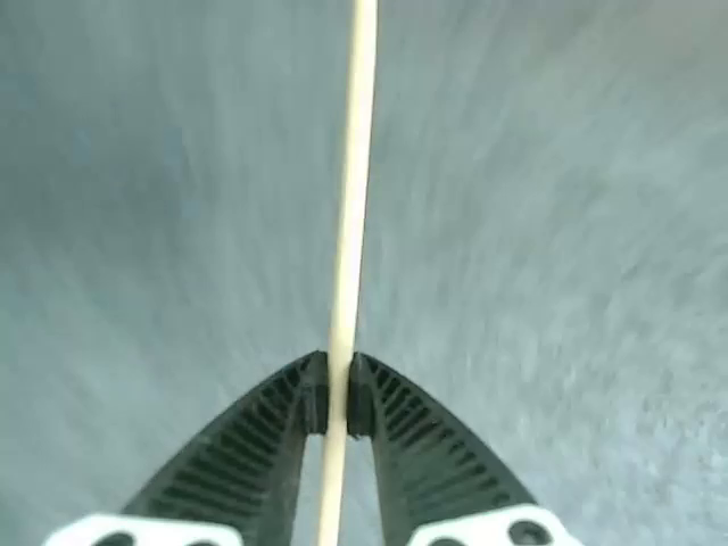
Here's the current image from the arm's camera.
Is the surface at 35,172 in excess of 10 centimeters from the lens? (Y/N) Y.
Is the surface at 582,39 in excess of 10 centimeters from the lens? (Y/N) Y.
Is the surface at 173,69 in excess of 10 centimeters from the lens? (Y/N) Y.
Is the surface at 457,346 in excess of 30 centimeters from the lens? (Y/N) N.
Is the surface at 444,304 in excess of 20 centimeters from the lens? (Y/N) Y.
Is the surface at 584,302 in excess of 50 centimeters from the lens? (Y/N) N.
